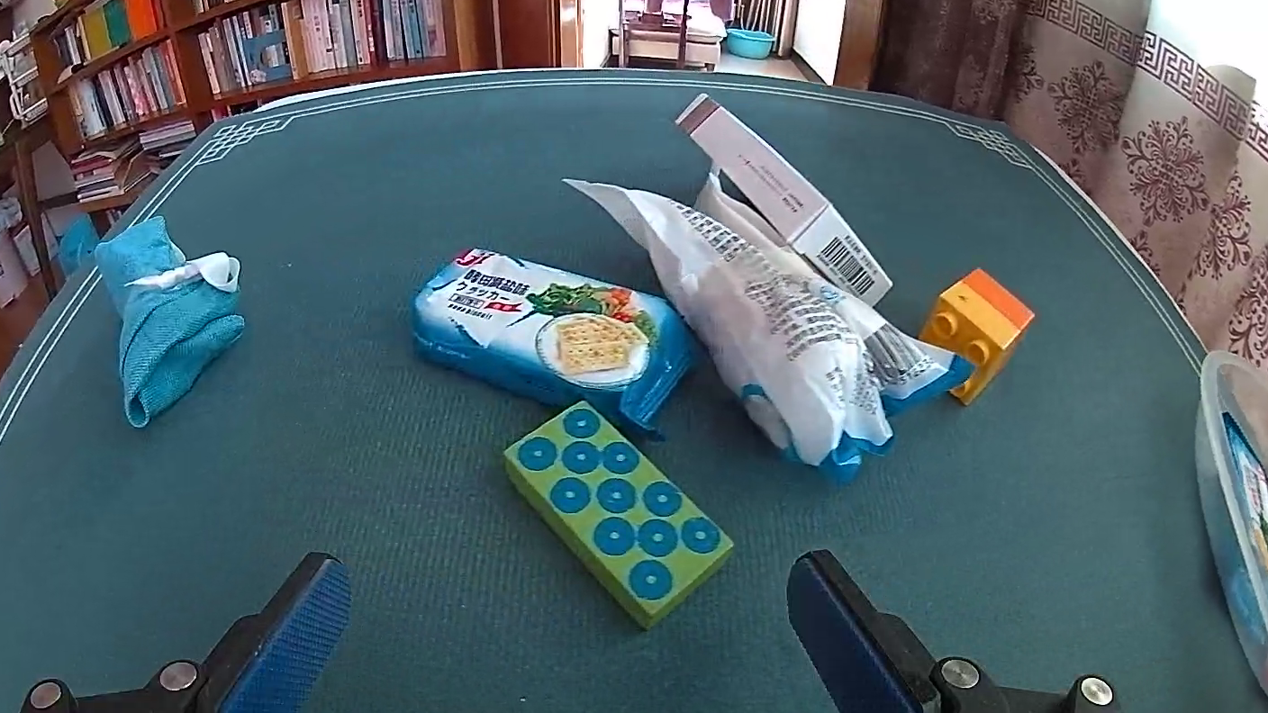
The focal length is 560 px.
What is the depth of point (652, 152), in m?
0.288
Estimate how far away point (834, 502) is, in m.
0.150
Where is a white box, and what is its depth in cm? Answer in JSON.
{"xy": [765, 177], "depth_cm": 17.7}
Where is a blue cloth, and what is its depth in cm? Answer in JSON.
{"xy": [175, 331], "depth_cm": 16.3}
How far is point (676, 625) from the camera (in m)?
0.130
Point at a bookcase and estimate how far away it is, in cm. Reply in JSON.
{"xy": [170, 35], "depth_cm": 91.9}
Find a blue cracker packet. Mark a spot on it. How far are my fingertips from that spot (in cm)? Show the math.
Where the fingertips would meet: at (571, 542), depth: about 13.1 cm
Blue cracker packet: at (550, 336), depth: about 16.5 cm
Forward = object depth - fingertip depth = 16.5 - 13.1 = 3.4 cm
Right of the fingertips: about -0.6 cm
Down from the fingertips: about -5.3 cm
Distance = sqrt(forward^2 + right^2 + down^2) = sqrt(3.4^2 + (-0.6)^2 + (-5.3)^2) = 6.3 cm
